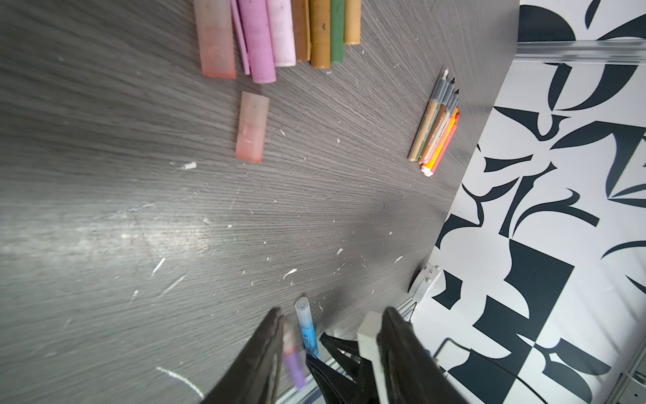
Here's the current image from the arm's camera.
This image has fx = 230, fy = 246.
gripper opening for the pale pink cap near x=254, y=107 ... 0.6 inches
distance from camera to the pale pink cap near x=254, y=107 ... 5.1 inches
